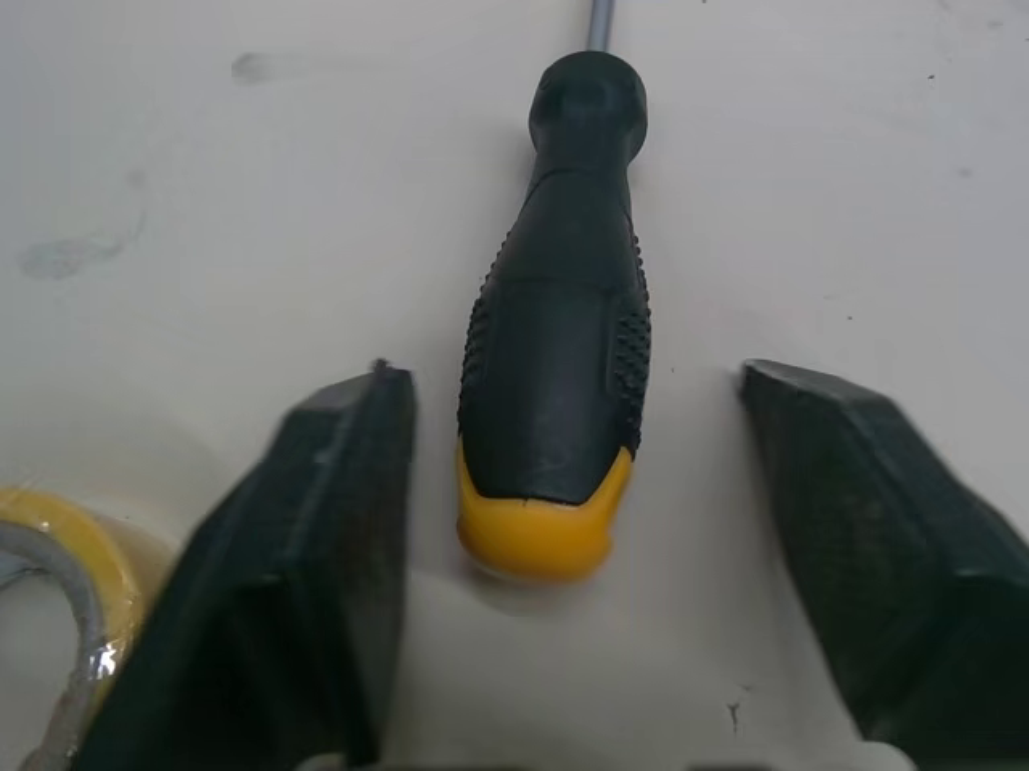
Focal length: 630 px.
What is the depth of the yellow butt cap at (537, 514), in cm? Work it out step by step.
Real size: about 1.9 cm
Endpoints: (459, 512), (613, 516)
Apparent size = sqrt((613 - 459)^2 + (516 - 512)^2) = 154 px
Depth = focal length * real size / apparent size = 630 * 1.9 / 154 = 7.8 cm
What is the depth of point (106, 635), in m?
0.068
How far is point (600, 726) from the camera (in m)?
0.081
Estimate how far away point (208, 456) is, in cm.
9.5
